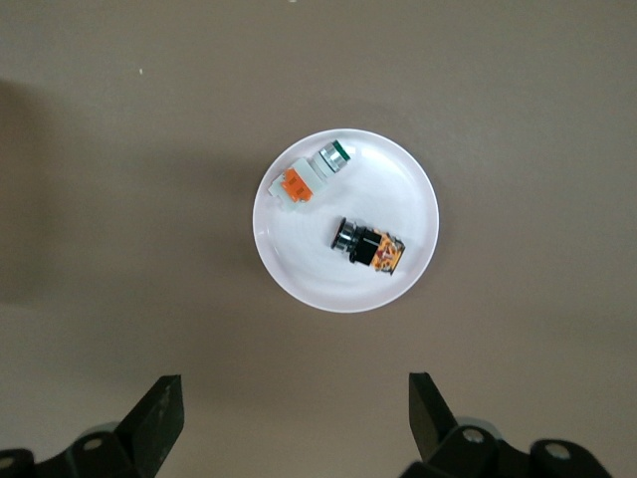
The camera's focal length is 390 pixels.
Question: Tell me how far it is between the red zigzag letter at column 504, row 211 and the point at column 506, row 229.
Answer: I don't see a red zigzag letter.

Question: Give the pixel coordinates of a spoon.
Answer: There isn't a spoon in this view.

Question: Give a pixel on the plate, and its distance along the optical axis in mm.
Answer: column 408, row 199, 383 mm

